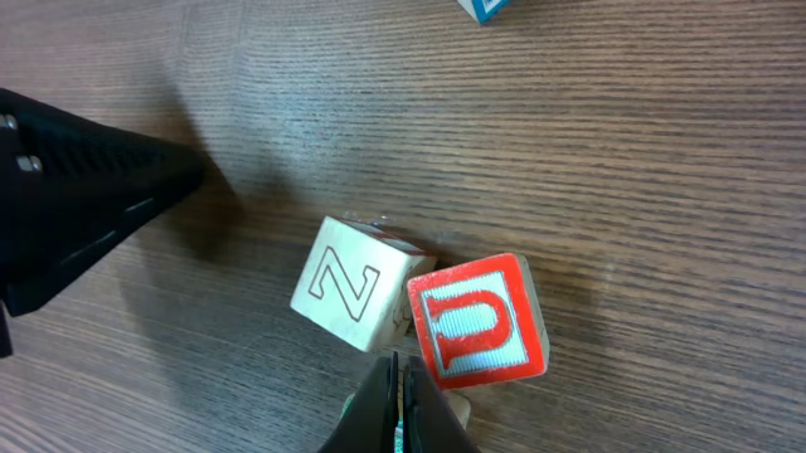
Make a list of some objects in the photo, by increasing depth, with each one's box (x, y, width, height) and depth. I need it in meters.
1. red letter block: [408, 254, 141, 135]; 0.100 m
2. white letter block: [291, 216, 145, 135]; 0.114 m

